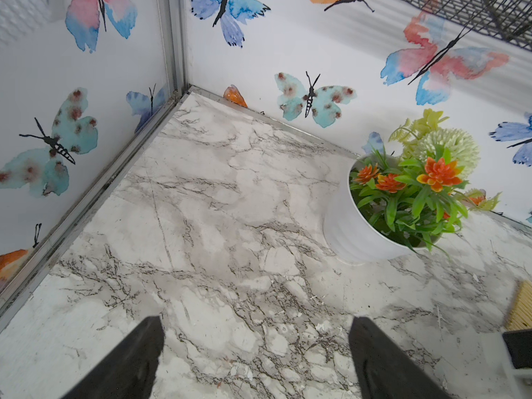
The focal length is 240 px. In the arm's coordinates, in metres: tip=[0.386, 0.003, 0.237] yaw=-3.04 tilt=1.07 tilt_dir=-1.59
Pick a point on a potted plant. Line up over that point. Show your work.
Potted plant: at (406, 203)
Going straight down, the gripper lands at: (213, 349)
Gap right in the picture: about 0.179 m
Gap up in the picture: about 0.117 m
Picture right, in the arm's axes = (cos(yaw), sin(yaw)) = (cos(-3.04), sin(-3.04)) = (-0.995, -0.101)
Picture up, in the arm's axes = (-sin(yaw), cos(yaw)) = (0.101, -0.995)
Move = gap right * picture right + gap up * picture up = 0.179 * (-0.995, -0.101) + 0.117 * (0.101, -0.995) = (-0.166, -0.134) m
Goal = tip + move = (0.386, 0.003) + (-0.166, -0.134) = (0.220, -0.131) m
Distance to move = sqrt((-0.166)^2 + (-0.134)^2) = 0.213 m
Lined up before the move (within 0.02 m)? 0.213 >= 0.02, so no
